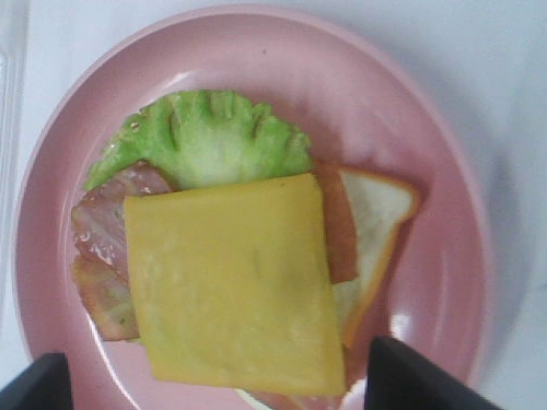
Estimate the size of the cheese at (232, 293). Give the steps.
True size: about 7.4 cm
Endpoints: (218, 187), (245, 388)
Size in the image = sqrt((245 - 218)^2 + (388 - 187)^2) = 203 px
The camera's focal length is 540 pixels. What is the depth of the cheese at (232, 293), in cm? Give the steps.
Depth = focal length * true size / size in the image = 540 * 7.4 / 203 = 19.7 cm
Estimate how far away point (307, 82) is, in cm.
21.0
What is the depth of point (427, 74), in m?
0.200
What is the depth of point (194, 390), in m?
0.252
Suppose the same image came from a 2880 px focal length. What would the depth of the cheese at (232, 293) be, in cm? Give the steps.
Depth = focal length * true size / size in the image = 2880 * 7.4 / 203 = 105.0 cm
